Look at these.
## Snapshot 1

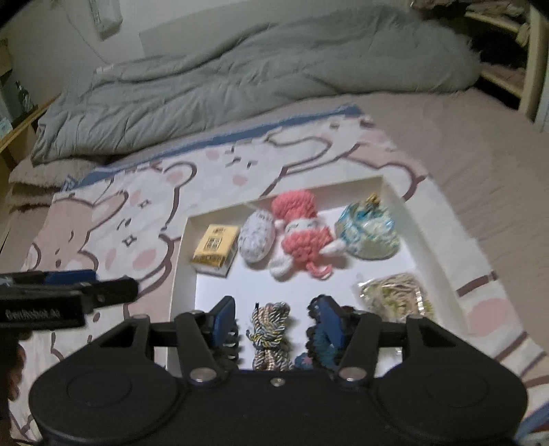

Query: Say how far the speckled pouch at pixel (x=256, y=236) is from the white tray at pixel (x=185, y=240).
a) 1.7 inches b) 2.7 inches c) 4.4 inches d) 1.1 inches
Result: c
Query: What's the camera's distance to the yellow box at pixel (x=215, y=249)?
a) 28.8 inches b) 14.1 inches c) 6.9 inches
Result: b
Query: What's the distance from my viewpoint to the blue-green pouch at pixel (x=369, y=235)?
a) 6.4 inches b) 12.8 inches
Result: b
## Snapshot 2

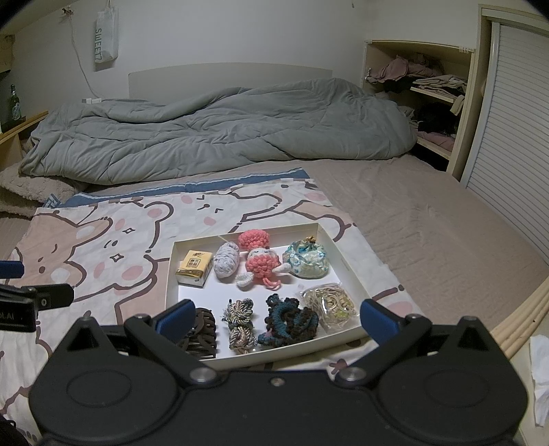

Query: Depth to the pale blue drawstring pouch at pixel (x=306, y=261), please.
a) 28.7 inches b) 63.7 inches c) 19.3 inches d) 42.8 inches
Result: c
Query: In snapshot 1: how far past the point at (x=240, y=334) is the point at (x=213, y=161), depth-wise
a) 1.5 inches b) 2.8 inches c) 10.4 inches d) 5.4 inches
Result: c
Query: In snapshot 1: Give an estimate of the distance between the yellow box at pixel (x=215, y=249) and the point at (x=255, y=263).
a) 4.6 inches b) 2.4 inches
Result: b
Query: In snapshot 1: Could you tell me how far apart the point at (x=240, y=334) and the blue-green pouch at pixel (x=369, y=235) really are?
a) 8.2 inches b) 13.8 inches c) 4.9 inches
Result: a
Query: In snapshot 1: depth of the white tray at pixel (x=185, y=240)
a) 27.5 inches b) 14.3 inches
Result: b
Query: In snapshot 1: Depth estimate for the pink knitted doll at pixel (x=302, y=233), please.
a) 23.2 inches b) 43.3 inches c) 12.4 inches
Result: c
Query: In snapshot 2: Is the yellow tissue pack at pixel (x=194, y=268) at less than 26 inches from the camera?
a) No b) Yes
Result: b
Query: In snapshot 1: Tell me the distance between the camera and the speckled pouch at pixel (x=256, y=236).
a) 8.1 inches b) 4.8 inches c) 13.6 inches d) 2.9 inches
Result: c
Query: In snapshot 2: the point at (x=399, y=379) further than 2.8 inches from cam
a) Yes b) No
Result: b
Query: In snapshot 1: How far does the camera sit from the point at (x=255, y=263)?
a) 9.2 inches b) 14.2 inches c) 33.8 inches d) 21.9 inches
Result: b
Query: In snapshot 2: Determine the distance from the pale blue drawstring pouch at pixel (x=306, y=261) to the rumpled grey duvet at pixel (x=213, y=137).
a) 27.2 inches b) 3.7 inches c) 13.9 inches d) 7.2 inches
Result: a
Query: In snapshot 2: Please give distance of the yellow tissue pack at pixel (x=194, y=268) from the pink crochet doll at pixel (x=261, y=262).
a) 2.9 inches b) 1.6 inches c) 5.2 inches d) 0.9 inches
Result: c
